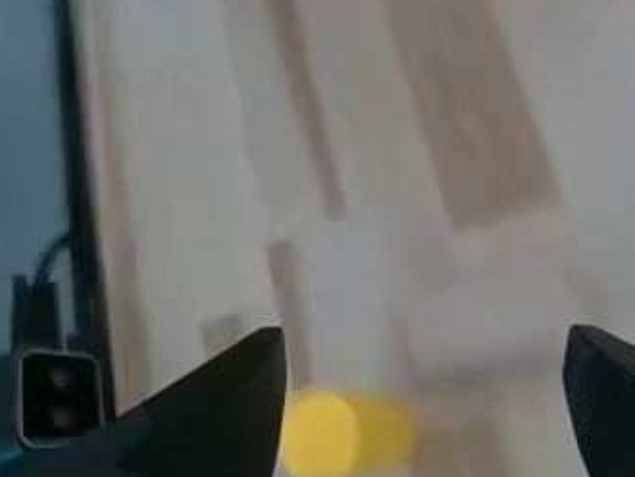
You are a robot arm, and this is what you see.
Which side of the short yellow cylinder block located at column 347, row 433 needs a block so the plain light-wood cube located at column 478, row 326 can't slide sideways into it, left or right, from the camera's view?
Right.
Would the left-right distance between the short yellow cylinder block located at column 347, row 433 and the plain light-wood cube located at column 478, row 326 start shrinking if the short yellow cylinder block located at column 347, row 433 rolled toward the left of the picture?
No.
If fog creeps into the image from the bottom edge, which of the short yellow cylinder block located at column 347, row 433 or the plain light-wood cube located at column 478, row 326 is swallowed first?
The short yellow cylinder block.
